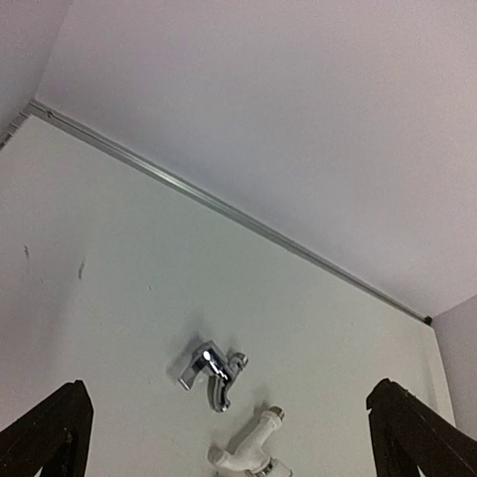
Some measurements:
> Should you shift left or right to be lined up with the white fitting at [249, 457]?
right
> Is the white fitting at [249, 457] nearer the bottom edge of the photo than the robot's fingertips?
yes
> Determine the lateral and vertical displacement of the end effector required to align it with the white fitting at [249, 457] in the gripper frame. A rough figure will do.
right: 0.02 m, down: 0.28 m
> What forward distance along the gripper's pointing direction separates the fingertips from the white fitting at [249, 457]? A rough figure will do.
around 0.12 m
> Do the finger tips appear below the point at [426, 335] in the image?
yes
